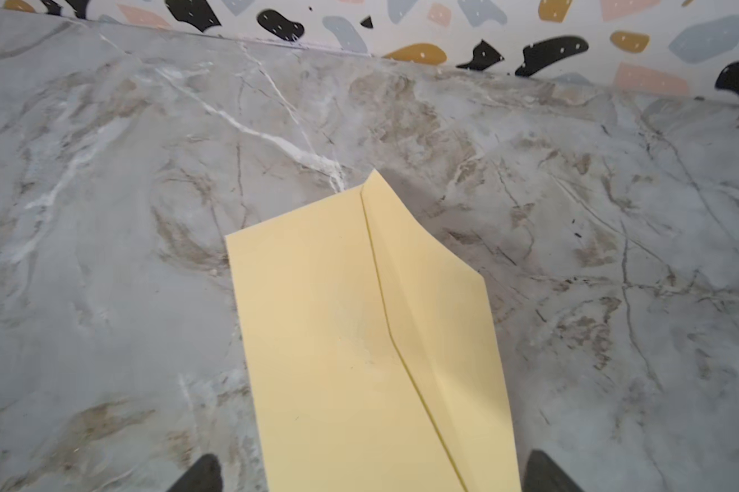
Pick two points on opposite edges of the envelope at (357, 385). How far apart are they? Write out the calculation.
Real span ≈ 14.6 cm
Endpoints: (254, 404), (500, 361)
Span in the image = √((500 - 254)² + (404 - 361)²) = 250 px
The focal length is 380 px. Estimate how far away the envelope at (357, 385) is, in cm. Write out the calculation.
Distance from the camera = focal length × real span / span in the image = 380 × 14.6 / 250 = 22.2 cm
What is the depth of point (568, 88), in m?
0.297
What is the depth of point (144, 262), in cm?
28.0
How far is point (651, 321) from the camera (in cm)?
22.2
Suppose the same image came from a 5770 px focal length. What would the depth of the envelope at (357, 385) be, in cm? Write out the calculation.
Distance from the camera = focal length × real span / span in the image = 5770 × 14.6 / 250 = 337.0 cm
